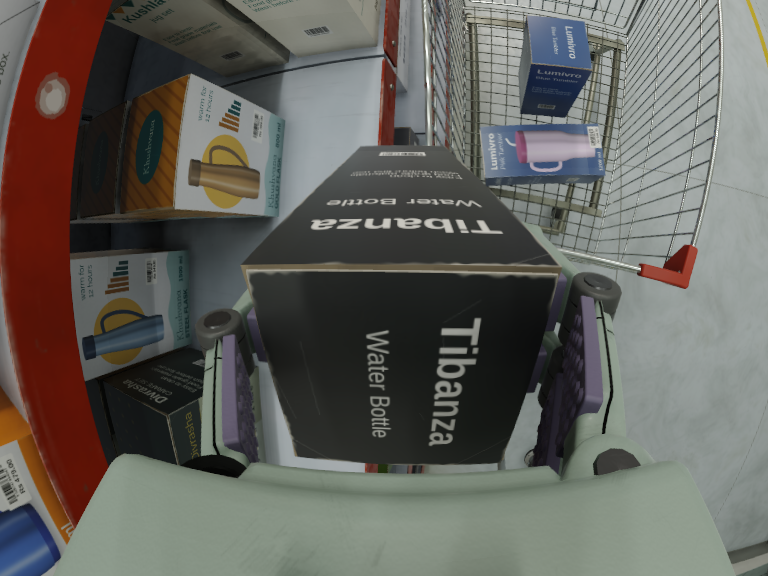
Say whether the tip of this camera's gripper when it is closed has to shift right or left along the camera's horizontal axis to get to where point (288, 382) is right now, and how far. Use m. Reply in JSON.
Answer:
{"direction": "left", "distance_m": 0.036}

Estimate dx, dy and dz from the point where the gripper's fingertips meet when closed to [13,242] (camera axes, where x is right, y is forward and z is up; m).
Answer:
(-0.251, 0.008, 0.030)

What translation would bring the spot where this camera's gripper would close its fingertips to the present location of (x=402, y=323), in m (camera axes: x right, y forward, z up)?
(-0.002, -0.042, -0.009)

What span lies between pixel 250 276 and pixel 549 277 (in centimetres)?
7.4

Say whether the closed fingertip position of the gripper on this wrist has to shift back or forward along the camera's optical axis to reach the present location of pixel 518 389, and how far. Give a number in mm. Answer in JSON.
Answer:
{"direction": "back", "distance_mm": 33}

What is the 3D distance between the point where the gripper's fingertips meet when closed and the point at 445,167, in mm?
106

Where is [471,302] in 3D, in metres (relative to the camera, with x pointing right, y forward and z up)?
(0.021, 0.084, -0.004)

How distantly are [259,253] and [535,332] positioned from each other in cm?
7.7

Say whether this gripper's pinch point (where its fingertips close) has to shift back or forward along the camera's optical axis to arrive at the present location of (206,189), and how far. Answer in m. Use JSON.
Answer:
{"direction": "forward", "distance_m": 0.205}

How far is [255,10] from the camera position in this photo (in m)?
0.306

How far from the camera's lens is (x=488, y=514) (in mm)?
32

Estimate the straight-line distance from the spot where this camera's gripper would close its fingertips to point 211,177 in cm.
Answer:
31.0

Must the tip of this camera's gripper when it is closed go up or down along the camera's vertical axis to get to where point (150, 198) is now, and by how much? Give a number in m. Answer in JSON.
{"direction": "up", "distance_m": 0.094}

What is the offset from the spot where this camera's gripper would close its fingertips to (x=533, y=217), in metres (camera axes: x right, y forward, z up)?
(0.520, 1.018, 0.248)

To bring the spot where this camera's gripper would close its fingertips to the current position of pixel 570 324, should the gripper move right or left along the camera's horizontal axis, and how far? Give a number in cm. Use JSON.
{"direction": "right", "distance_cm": 4.4}

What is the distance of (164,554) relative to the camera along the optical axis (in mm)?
25

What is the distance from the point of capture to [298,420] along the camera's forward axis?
4.36 inches

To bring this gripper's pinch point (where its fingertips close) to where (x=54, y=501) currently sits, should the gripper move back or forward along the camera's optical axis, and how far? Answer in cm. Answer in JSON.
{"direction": "forward", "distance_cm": 3.0}

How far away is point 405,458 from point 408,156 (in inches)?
7.95

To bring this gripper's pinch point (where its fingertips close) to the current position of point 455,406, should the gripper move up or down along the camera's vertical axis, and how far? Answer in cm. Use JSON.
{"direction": "down", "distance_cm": 3.6}
